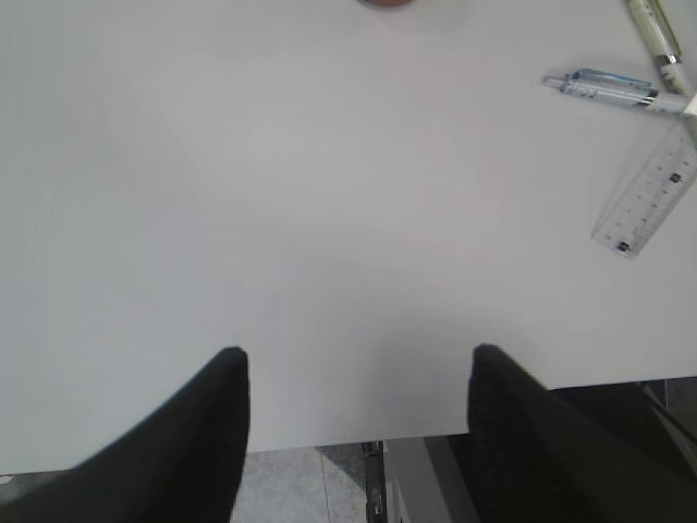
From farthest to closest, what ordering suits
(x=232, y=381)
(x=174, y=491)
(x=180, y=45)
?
(x=180, y=45)
(x=232, y=381)
(x=174, y=491)

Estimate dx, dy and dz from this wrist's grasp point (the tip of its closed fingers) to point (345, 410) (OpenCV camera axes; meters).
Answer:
(-0.005, 0.078, 0.234)

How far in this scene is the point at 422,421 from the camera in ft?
1.162

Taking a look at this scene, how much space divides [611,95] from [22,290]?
0.388 meters

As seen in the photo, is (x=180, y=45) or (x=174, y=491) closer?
(x=174, y=491)

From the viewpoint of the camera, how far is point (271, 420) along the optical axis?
1.166 feet

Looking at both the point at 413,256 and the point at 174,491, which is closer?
the point at 174,491

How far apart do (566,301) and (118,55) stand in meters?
0.322

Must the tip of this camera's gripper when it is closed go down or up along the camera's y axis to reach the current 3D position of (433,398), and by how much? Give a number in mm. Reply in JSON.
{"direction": "down", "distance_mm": 70}

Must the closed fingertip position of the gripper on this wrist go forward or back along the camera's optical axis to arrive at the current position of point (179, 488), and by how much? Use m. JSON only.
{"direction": "back", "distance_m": 0.044}

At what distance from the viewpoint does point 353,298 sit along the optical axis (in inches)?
13.66

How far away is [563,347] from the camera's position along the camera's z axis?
34.9cm

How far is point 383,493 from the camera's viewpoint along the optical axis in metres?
0.985

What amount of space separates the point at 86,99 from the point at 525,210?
284 mm

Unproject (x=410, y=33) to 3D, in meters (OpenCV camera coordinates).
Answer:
(0.038, -0.130, 0.333)

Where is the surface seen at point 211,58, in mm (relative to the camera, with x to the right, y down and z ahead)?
(-85, -115, 335)

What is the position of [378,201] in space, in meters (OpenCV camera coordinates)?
(0.019, -0.027, 0.341)

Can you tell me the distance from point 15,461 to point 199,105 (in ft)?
0.875

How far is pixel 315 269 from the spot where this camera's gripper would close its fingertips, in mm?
227

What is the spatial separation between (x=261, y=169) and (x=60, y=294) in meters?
0.154

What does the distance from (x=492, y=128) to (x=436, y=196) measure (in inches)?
2.17

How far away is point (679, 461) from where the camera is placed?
2.088 ft

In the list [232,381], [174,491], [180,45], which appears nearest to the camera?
[174,491]

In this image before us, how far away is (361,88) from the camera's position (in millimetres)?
336

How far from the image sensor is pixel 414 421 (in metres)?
0.354

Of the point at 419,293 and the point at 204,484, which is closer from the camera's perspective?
the point at 204,484

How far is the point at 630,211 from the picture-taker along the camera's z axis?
337 mm
